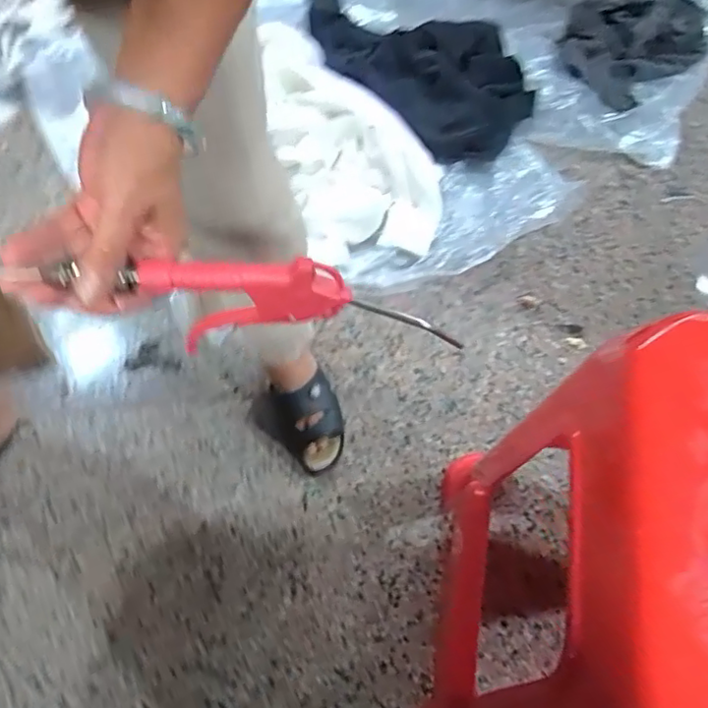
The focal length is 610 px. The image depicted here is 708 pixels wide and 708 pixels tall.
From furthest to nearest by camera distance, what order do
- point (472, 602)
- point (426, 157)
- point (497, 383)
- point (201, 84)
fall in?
1. point (426, 157)
2. point (497, 383)
3. point (472, 602)
4. point (201, 84)

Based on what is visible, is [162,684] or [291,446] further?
[291,446]

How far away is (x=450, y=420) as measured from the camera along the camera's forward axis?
92.9cm

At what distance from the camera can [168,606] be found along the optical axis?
79.4cm

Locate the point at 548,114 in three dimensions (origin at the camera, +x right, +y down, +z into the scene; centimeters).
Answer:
(39.1, -48.2, 123.9)

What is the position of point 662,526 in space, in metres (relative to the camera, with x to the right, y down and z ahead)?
(0.178, 0.100, 0.357)

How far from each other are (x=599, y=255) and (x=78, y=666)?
1011mm

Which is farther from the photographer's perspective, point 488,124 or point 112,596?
point 488,124

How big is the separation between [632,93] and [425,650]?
1.12m

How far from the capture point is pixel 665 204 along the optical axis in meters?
1.16

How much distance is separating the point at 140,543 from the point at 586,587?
62.8 centimetres

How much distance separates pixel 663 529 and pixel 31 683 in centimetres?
75.5

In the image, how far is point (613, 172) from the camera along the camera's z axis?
118.3 cm

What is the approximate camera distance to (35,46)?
1.27 m

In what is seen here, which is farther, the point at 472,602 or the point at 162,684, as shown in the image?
the point at 162,684

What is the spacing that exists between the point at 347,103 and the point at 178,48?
84.9cm

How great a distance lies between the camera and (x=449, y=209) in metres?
1.14

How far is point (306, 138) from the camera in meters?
1.10

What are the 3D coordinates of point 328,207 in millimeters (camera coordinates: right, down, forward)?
(-45, -258, 1084)

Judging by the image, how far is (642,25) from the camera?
1.31m

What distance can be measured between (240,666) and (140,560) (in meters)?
0.19

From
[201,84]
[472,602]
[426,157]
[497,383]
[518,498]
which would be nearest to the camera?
[201,84]

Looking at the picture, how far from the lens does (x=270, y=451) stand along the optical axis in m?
0.90
